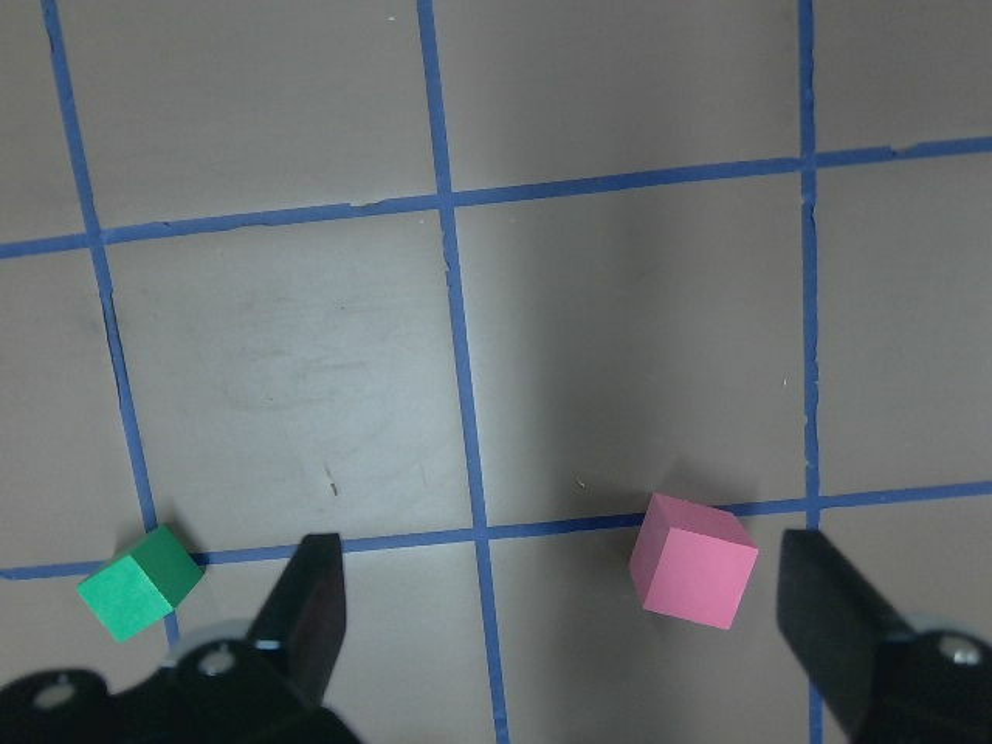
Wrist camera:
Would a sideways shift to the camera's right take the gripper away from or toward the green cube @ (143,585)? away from
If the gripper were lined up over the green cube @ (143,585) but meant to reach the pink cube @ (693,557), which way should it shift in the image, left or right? right
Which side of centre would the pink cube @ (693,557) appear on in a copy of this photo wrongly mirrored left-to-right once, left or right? left
